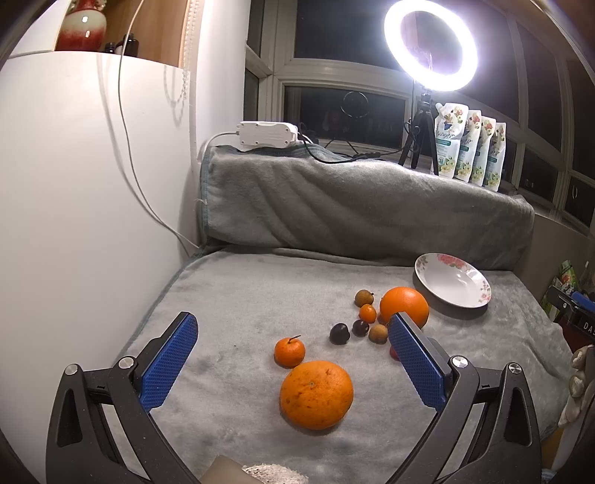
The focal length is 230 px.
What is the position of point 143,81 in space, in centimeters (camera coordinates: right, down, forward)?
(-21.7, -24.0, 21.0)

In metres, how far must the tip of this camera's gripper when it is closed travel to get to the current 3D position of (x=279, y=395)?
0.150

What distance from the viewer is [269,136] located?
409 mm

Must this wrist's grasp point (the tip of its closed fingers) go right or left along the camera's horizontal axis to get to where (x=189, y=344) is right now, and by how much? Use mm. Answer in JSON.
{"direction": "left", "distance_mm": 50}

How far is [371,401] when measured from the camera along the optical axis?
0.657 ft

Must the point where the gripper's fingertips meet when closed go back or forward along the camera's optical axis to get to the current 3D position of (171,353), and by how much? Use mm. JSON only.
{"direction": "back", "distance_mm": 53}

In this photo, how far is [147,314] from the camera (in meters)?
0.300

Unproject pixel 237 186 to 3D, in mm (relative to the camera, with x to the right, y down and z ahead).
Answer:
(-108, -119, 423)

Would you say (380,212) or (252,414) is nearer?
(252,414)

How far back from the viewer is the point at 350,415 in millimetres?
187

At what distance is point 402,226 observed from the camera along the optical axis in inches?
15.74

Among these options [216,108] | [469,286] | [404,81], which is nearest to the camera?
[469,286]

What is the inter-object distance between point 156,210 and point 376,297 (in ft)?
1.291

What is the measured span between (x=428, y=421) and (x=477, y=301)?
10.15 inches

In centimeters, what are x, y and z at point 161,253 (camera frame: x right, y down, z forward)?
(-22.8, 1.0, 34.7)

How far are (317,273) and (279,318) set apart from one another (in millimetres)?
130

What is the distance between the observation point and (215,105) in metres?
0.435

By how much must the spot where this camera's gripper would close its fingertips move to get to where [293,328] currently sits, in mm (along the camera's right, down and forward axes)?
(0, 77, 173)

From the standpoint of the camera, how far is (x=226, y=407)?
0.191 metres

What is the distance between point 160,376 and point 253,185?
39.1 centimetres

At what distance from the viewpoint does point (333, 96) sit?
37.69 inches

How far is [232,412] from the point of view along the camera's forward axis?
0.612ft

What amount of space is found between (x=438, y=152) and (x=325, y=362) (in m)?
0.629

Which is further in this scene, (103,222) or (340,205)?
(340,205)

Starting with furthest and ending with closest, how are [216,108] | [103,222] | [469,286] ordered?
1. [216,108]
2. [469,286]
3. [103,222]

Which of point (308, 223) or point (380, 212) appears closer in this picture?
point (380, 212)

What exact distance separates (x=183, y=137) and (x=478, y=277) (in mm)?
660
